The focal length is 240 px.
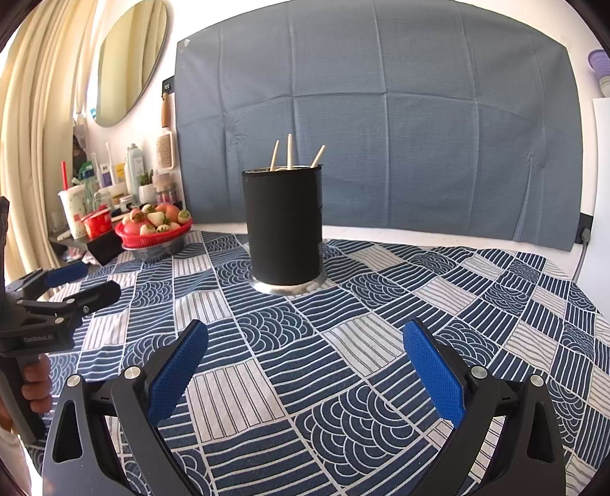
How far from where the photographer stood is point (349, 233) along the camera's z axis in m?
0.536

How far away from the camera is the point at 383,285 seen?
0.335 meters

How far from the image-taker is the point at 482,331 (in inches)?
8.59

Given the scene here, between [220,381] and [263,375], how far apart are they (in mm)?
40

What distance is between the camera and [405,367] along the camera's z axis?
0.630 ft

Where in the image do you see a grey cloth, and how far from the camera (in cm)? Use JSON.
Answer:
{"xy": [382, 128], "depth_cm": 45.1}

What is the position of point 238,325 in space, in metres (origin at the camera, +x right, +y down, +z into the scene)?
(-0.076, 0.089, 0.263)

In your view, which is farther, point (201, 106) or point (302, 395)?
point (201, 106)

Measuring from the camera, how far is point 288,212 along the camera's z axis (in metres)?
0.290

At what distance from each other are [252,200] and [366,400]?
251 mm

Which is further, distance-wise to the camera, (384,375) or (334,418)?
(384,375)

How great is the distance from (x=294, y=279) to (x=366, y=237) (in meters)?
0.242

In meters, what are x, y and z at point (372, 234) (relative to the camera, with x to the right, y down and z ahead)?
(0.147, -0.029, 0.519)

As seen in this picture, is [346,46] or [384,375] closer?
[384,375]

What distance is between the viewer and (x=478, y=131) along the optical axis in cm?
38.0

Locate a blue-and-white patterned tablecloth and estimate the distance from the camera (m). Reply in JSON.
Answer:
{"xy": [342, 345], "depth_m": 0.229}

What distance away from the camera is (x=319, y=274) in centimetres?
34.8

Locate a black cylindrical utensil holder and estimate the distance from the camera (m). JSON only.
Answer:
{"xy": [283, 225], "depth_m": 0.295}

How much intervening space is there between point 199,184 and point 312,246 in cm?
48.1

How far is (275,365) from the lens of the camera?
20.7cm
